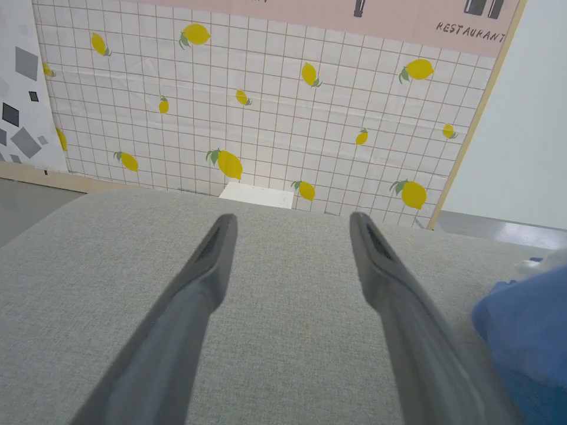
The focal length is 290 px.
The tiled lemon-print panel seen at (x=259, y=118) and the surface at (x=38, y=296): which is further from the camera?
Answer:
tiled lemon-print panel seen at (x=259, y=118)
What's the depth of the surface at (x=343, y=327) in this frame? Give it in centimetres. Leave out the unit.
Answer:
25.1
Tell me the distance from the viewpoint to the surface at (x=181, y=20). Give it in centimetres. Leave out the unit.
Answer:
72.1
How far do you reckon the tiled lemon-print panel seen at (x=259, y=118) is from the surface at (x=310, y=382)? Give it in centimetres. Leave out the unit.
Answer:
75.0
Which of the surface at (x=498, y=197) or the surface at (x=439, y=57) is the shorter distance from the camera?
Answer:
surface at (x=439, y=57)
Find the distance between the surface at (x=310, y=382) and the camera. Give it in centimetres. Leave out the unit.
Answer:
20.8
